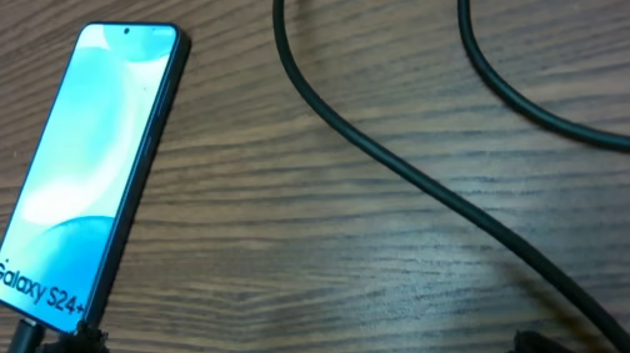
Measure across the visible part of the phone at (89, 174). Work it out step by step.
Real size ≈ 15.6 cm
Opposite edges: (36, 320), (145, 22)
Apparent size = √((145 - 36)² + (320 - 22)²) = 317 px
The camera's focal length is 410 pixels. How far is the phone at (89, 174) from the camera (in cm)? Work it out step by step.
Depth = focal length × real size / apparent size = 410 × 15.6 / 317 = 20.2 cm
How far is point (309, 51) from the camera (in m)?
0.18
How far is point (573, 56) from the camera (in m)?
0.14
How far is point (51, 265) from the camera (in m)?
0.19
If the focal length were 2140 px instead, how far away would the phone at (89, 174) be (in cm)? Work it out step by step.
Depth = focal length × real size / apparent size = 2140 × 15.6 / 317 = 105.3 cm
